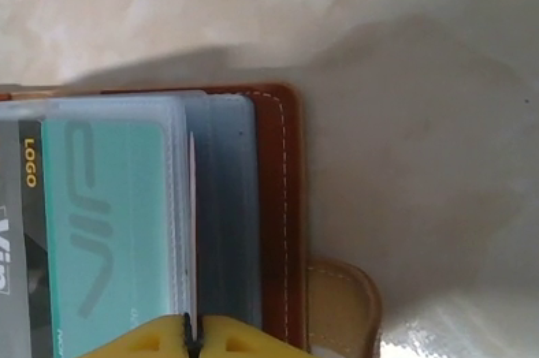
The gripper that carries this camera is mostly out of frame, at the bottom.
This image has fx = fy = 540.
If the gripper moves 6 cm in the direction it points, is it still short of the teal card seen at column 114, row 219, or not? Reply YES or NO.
NO
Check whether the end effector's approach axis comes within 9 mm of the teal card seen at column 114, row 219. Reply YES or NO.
NO
